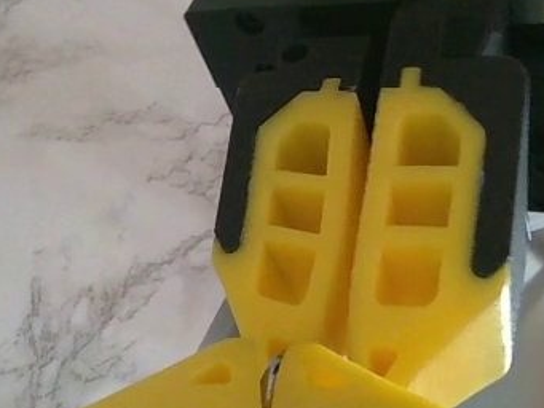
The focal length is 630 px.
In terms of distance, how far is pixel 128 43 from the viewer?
17.68 inches

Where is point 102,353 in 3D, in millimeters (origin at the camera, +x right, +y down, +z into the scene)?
(-89, 79, 330)

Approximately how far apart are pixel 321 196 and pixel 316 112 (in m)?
0.017

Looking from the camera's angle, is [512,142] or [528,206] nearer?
[512,142]

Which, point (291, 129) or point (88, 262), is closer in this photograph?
point (291, 129)

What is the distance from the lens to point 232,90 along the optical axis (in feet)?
0.515

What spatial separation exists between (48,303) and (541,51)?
0.270 metres

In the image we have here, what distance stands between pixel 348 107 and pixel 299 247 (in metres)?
0.029

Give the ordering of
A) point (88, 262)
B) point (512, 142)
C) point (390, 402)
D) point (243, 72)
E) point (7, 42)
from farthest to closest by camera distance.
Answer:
point (7, 42), point (88, 262), point (243, 72), point (512, 142), point (390, 402)

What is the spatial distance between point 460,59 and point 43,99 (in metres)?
0.320

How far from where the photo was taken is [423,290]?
11.0 centimetres

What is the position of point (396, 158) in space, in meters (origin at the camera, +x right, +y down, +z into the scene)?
(0.022, -0.008, 0.112)

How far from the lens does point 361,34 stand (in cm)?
13.1

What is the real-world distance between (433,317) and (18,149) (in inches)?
12.10

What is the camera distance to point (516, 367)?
56.5 cm

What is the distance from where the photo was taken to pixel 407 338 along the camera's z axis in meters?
0.103

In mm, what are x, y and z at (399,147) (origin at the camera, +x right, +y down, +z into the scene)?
(23, -10, 113)

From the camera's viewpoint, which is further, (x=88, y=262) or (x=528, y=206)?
(x=88, y=262)

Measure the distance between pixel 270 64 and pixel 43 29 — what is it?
31.0 centimetres

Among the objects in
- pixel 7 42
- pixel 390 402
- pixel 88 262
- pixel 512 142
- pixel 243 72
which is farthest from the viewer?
pixel 7 42

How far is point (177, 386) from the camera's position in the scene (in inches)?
3.02

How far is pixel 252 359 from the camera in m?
0.085

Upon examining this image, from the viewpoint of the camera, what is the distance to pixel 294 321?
11.1cm
